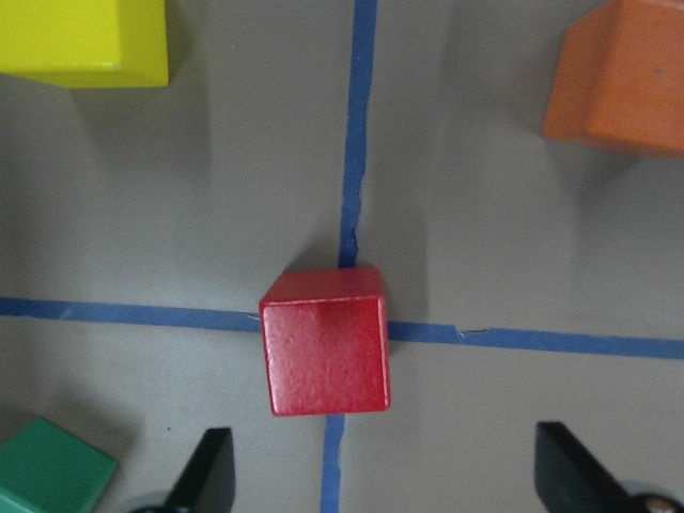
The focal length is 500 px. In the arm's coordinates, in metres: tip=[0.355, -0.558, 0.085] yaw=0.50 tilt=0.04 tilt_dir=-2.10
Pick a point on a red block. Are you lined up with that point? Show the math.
Red block: at (324, 317)
Where the gripper would land: (377, 387)
Offset right in the image ~ -0.020 m
Offset up in the image ~ 0.029 m
Image right, in the arm's axes = (cos(yaw), sin(yaw)) = (cos(0.50), sin(0.50)) = (0.878, 0.479)
Image up, in the arm's axes = (-sin(yaw), cos(yaw)) = (-0.479, 0.878)
Move = offset right * image right + offset up * image up = -0.020 * (0.878, 0.479) + 0.029 * (-0.479, 0.878) = (-0.031, 0.016) m
Target = tip + move = (0.355, -0.558) + (-0.031, 0.016) = (0.324, -0.542) m
Distance to move = sqrt((-0.031)**2 + 0.016**2) = 0.035 m
Lined up (within 0.02 m)? 0.035 >= 0.02, so no
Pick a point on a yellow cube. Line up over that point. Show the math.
Yellow cube: at (70, 43)
Where the gripper would land: (377, 387)
Offset right in the image ~ -0.107 m
Offset up in the image ~ 0.132 m
Image right, in the arm's axes = (cos(yaw), sin(yaw)) = (cos(0.50), sin(0.50)) = (0.878, 0.479)
Image up, in the arm's axes = (-sin(yaw), cos(yaw)) = (-0.479, 0.878)
Move = offset right * image right + offset up * image up = -0.107 * (0.878, 0.479) + 0.132 * (-0.479, 0.878) = (-0.157, 0.065) m
Target = tip + move = (0.355, -0.558) + (-0.157, 0.065) = (0.198, -0.493) m
Distance to move = sqrt((-0.157)**2 + 0.065**2) = 0.170 m
Lined up to begin with (within 0.02 m)? 0.170 >= 0.02, so no
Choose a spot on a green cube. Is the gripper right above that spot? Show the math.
Green cube: at (53, 472)
Where the gripper would land: (377, 387)
Offset right in the image ~ -0.154 m
Offset up in the image ~ -0.052 m
Image right, in the arm's axes = (cos(yaw), sin(yaw)) = (cos(0.50), sin(0.50)) = (0.878, 0.479)
Image up, in the arm's axes = (-sin(yaw), cos(yaw)) = (-0.479, 0.878)
Move = offset right * image right + offset up * image up = -0.154 * (0.878, 0.479) + (-0.052) * (-0.479, 0.878) = (-0.110, -0.119) m
Target = tip + move = (0.355, -0.558) + (-0.110, -0.119) = (0.245, -0.677) m
Distance to move = sqrt((-0.110)**2 + (-0.119)**2) = 0.162 m
Lined up (within 0.02 m)? 0.162 >= 0.02, so no
